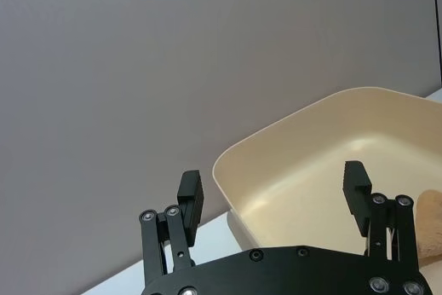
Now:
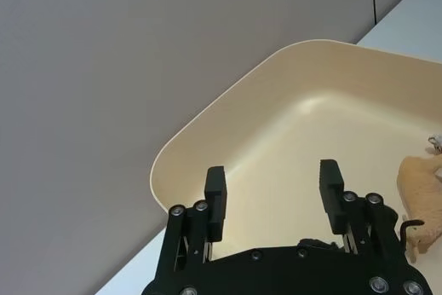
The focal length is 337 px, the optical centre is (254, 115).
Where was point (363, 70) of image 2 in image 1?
[409, 116]
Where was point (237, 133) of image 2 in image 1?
[290, 151]
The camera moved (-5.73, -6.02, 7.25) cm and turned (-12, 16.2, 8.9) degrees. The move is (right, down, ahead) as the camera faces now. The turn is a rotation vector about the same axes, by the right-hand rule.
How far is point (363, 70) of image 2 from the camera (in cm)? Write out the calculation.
Same point in image 1: (409, 116)
Lens distortion: small
With the camera's turn undone = (409, 116) rotated by (12, -16.2, -8.9) degrees = (300, 31)
Shift in x = 300 - 363 = -63 px
Pixels from centre = 300 - 254 = 46 px
Depth = (focal length * move right - pixels from centre * move ahead) / shift = (337 * (-5.73) - 46 * 7.25) / (-63) = (-1931.01 - 333.5) / (-63) = -2264.51 / (-63) = 35.9 cm
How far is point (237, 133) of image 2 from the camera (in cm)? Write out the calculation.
Same point in image 1: (290, 151)
Lens distortion: small
With the camera's turn undone = (290, 151) rotated by (12, -16.2, -8.9) degrees = (194, 81)
Shift in y = 81 - 133 = -52 px
Pixels from centre = 81 - 115 = -34 px
Depth = (focal length * move down - pixels from centre * move ahead) / shift = (337 * (-6.02) - (-34) * 7.25) / (-52) = (-2028.74 - (-246.5)) / (-52) = -1782.24 / (-52) = 34.3 cm
